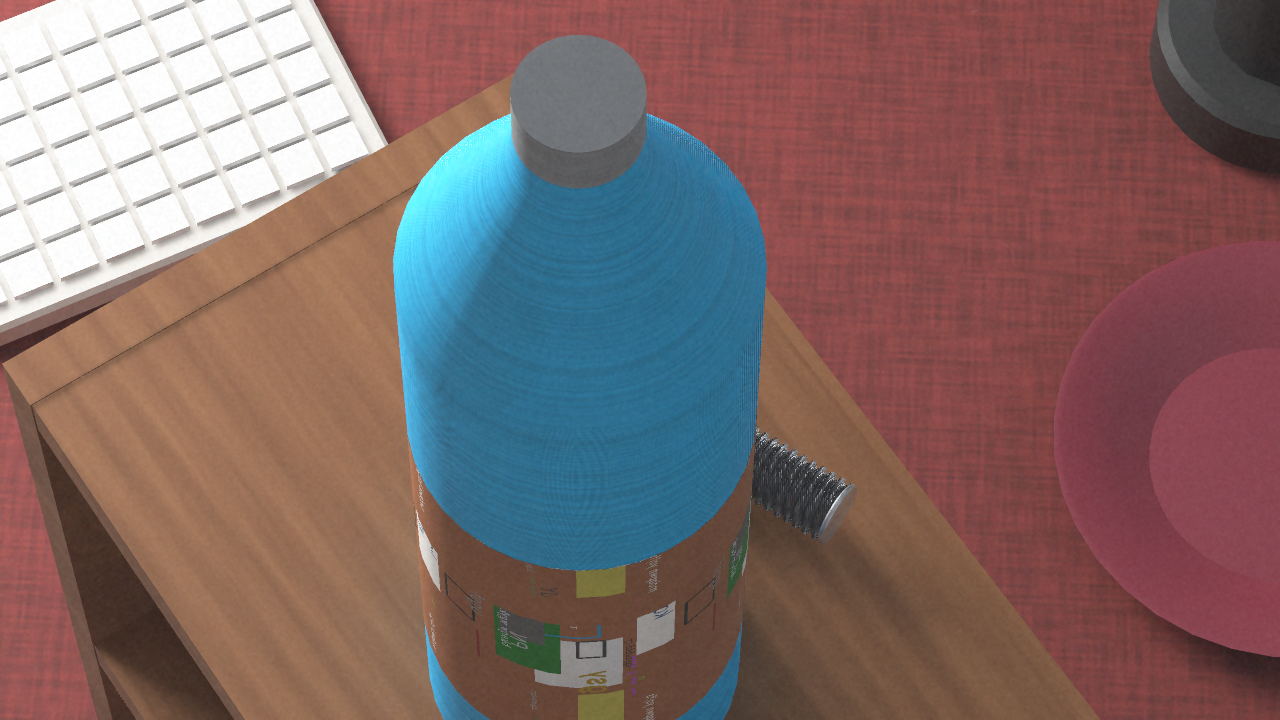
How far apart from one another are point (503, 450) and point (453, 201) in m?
0.063

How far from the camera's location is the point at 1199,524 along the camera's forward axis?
1652 mm

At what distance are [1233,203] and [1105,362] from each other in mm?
98

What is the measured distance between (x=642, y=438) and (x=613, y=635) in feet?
0.363

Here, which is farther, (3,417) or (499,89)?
(3,417)

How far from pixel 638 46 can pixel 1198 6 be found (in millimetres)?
223

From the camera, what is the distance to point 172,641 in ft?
4.671

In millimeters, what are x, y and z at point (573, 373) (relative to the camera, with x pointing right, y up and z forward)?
(-15, -3, 997)

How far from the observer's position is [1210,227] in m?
1.715

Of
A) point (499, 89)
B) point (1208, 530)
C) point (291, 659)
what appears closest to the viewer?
point (291, 659)

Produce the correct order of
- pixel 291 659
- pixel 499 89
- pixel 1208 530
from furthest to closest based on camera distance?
1. pixel 1208 530
2. pixel 499 89
3. pixel 291 659

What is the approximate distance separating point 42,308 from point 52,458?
1.260ft

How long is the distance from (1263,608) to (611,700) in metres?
0.535

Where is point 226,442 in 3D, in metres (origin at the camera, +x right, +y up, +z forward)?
(-0.120, -0.024, 1.263)

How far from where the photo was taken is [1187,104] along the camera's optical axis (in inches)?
67.44

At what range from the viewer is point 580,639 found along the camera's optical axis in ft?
3.652

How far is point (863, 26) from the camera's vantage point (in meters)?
1.756

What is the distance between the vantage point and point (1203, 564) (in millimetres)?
1642

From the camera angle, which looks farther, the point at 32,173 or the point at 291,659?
the point at 32,173

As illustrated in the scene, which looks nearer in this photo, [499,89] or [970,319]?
[499,89]

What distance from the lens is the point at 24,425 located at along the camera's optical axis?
1299 mm

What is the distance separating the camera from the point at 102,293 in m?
1.686

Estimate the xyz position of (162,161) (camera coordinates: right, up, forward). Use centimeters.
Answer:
(-18.7, 7.8, 170.9)
